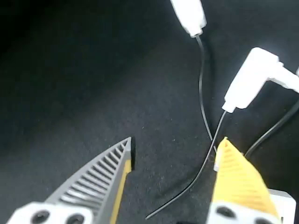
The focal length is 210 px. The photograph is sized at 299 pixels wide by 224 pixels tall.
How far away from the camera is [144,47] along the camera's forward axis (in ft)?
0.706

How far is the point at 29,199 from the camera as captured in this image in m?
0.255

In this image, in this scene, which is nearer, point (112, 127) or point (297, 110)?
point (297, 110)

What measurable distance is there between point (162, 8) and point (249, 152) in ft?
0.523

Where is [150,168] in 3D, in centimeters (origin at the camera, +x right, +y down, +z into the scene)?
(0.6, 6.1, 21.7)

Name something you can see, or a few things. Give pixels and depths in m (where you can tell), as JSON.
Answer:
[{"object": "bent white plug", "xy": [252, 77], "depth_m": 0.170}, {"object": "thin black cord", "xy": [207, 154]}]

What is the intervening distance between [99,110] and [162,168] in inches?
3.51

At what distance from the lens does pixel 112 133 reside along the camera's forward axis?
0.226 m

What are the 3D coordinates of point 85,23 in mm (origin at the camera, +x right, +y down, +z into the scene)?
(-63, -93, 231)

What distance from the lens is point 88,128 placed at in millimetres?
233

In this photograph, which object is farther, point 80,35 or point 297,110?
point 80,35

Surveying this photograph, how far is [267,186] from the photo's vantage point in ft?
0.629

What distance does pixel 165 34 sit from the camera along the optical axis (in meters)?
0.210

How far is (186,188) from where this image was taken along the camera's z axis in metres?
0.208

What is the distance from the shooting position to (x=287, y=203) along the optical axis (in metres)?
0.171

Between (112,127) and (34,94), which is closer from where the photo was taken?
(112,127)

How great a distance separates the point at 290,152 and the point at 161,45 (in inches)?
6.01

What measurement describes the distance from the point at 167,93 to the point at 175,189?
96 millimetres
